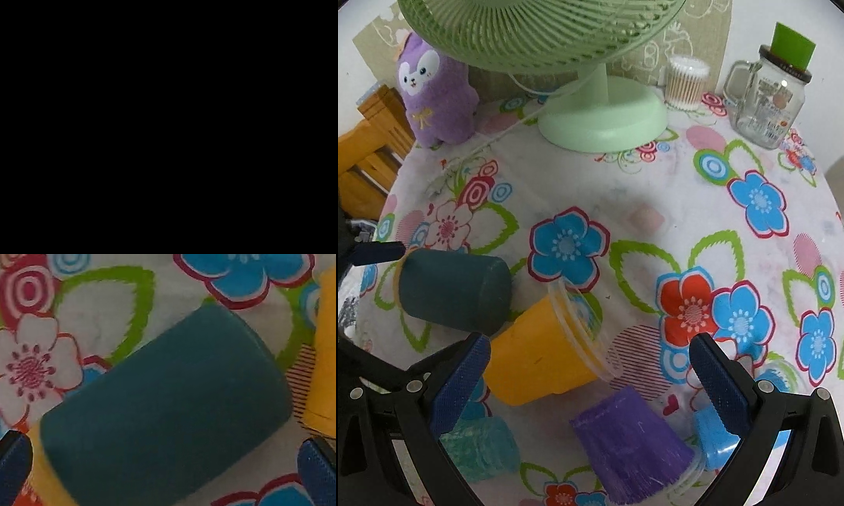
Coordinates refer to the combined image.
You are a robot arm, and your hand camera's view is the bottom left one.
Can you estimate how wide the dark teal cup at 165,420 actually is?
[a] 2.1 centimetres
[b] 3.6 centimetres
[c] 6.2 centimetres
c
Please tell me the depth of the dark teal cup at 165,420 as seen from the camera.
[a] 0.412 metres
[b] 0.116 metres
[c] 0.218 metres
b
